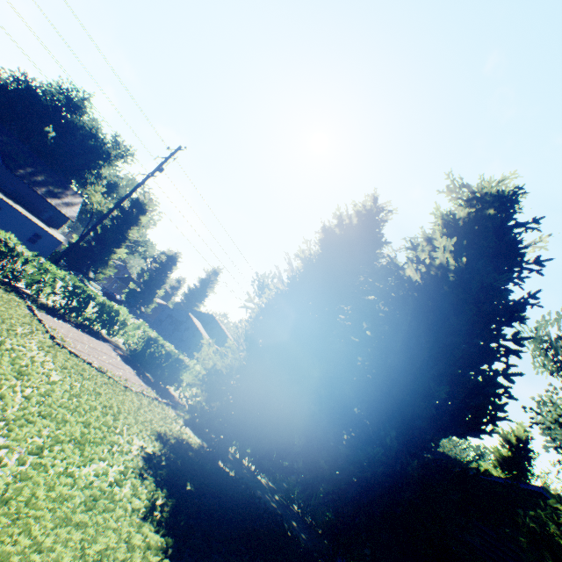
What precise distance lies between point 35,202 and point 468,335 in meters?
53.0

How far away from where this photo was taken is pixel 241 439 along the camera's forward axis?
28.1 feet

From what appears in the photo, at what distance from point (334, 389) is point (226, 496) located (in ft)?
12.7

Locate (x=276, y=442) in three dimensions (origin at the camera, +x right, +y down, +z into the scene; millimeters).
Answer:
(-138, 4601, 8023)

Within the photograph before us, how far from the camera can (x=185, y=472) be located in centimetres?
694

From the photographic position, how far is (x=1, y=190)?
35.8m

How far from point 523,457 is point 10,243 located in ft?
203

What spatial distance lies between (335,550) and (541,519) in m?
5.62

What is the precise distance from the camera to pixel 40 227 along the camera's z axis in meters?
37.2

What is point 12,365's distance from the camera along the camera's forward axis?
637 centimetres

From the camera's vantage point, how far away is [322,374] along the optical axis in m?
7.44

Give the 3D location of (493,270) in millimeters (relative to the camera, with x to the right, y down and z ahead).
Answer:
(6287, -298, 8297)

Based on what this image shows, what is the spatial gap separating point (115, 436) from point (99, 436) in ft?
2.10

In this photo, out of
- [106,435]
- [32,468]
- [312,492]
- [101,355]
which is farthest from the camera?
[101,355]

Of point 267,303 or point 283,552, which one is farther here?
point 267,303

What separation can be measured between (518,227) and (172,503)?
12470 millimetres

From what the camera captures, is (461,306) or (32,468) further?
(461,306)

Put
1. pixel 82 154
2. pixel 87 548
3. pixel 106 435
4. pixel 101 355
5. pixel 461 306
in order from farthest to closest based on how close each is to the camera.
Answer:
pixel 82 154 > pixel 101 355 > pixel 461 306 > pixel 106 435 > pixel 87 548

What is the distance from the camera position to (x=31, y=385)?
19.7 ft

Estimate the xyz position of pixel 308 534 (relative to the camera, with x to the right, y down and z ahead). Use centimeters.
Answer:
(85, 777, 862)

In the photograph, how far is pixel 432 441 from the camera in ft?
22.3

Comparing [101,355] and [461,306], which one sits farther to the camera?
[101,355]

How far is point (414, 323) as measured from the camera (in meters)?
8.02
